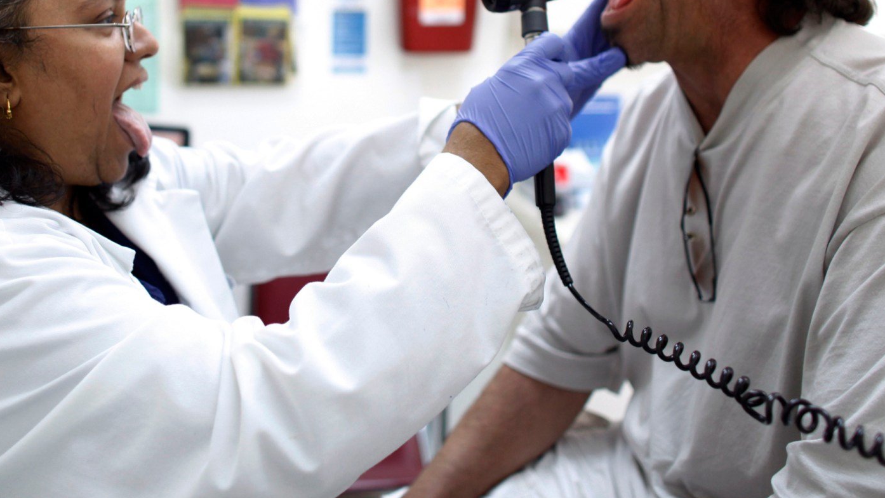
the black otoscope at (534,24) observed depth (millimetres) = 918
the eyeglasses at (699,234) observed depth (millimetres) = 937
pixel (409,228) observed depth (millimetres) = 752
